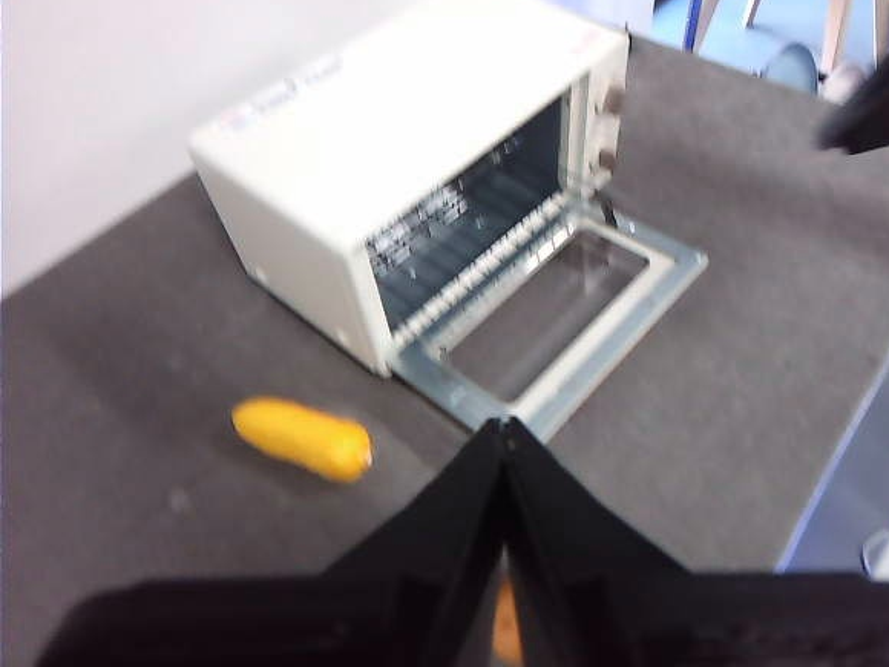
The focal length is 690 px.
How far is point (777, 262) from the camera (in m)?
0.73
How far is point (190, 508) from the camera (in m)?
0.59
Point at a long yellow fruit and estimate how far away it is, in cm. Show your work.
Location: (295, 433)
Edge pixels: (232, 416), (371, 459)
Apparent size = √((371 − 232)² + (459 − 416)²) = 145 px
Physical size ≈ 13.3 cm
Depth = focal length × physical size / apparent size = 690 × 13.3 / 145 = 63.3 cm
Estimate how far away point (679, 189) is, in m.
0.81
